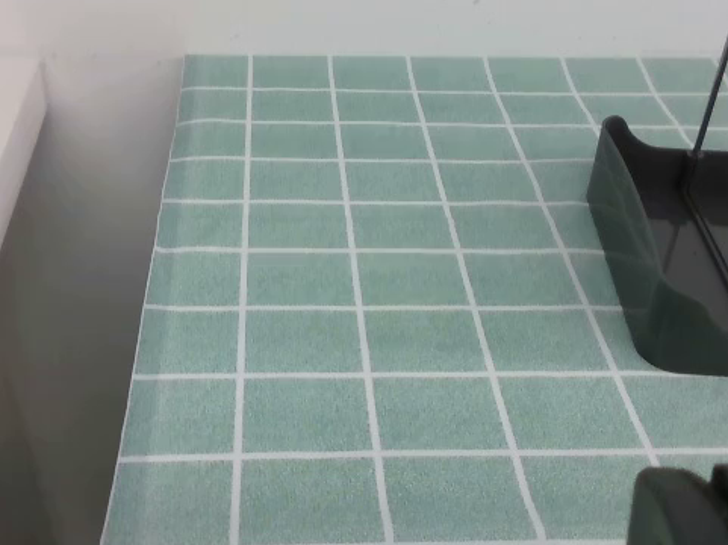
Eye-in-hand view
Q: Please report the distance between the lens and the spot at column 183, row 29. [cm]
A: 54.4 cm
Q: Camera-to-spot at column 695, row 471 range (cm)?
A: 32.9 cm
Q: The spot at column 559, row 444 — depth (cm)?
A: 33.4 cm
